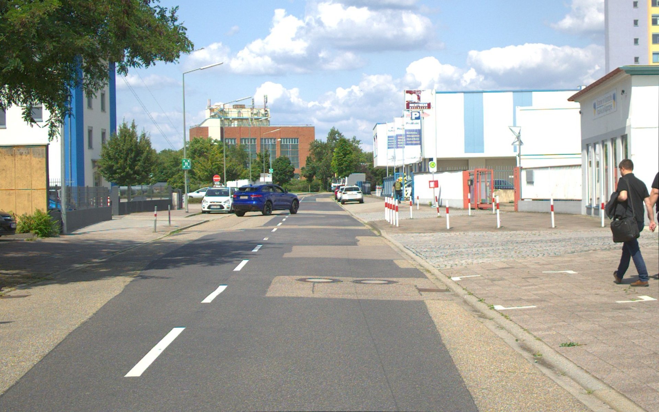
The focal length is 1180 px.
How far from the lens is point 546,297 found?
1646cm

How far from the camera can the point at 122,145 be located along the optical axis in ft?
252

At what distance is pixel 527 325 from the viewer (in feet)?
43.9

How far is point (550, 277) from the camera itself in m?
19.5

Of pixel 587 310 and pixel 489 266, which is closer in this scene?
pixel 587 310

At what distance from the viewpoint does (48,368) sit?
1001cm

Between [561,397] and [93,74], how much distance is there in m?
17.4

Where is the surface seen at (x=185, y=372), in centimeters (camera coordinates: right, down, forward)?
(-118, 140, 976)

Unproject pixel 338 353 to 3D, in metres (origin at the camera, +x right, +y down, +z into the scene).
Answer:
(0.11, 1.39, 10.86)

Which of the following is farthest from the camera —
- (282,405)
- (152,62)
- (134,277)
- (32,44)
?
(152,62)

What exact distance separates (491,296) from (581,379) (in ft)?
23.9

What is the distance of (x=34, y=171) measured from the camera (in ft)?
120

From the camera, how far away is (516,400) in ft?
28.3

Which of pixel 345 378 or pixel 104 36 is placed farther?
pixel 104 36

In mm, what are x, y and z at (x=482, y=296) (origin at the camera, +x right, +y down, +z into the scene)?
(2209, 1333, 16713)

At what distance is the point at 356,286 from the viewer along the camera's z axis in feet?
62.1

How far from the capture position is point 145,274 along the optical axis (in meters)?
22.3

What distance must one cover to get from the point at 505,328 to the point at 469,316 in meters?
1.34

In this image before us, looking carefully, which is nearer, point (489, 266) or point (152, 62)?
point (489, 266)

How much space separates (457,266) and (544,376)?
13.3 metres

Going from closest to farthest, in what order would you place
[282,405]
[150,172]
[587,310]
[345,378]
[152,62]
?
1. [282,405]
2. [345,378]
3. [587,310]
4. [152,62]
5. [150,172]

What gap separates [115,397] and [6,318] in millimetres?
6970

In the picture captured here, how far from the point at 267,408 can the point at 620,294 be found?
940 centimetres
